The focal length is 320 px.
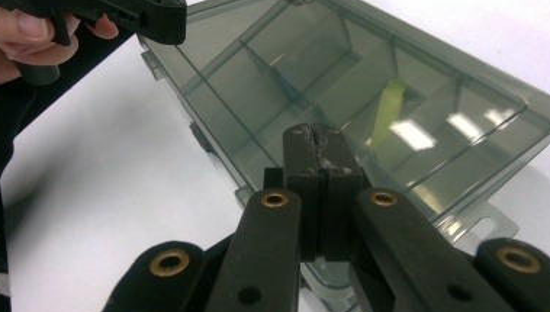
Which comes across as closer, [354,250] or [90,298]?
[354,250]

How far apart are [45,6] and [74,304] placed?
0.711 ft

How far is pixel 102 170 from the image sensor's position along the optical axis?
0.311 m

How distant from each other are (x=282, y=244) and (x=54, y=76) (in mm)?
261

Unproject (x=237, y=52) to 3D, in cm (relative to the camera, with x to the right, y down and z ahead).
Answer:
(-2.9, -8.1, 25.0)

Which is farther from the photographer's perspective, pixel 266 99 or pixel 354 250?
pixel 266 99

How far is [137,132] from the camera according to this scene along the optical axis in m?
0.315

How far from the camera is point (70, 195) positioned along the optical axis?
0.314 meters

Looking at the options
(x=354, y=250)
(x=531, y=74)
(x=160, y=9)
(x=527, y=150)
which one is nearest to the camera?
(x=354, y=250)

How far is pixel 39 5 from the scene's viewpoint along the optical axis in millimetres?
156

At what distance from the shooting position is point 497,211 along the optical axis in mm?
134

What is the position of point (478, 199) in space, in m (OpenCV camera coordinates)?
(0.091, 0.019, 0.136)

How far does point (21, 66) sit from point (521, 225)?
0.330 m

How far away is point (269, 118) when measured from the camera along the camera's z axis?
0.809 feet

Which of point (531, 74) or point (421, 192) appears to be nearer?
point (421, 192)

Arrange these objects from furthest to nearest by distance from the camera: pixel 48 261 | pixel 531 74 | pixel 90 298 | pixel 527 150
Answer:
1. pixel 48 261
2. pixel 90 298
3. pixel 531 74
4. pixel 527 150

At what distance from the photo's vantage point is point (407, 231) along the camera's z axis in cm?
6.3

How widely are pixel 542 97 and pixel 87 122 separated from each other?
0.396 m

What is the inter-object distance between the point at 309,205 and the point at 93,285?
0.800 feet

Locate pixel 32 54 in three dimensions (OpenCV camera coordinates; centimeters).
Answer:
(-15.9, -6.7, 21.3)

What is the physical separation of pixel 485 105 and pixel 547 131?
0.030 meters

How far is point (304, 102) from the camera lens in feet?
0.805

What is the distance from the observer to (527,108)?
0.141m
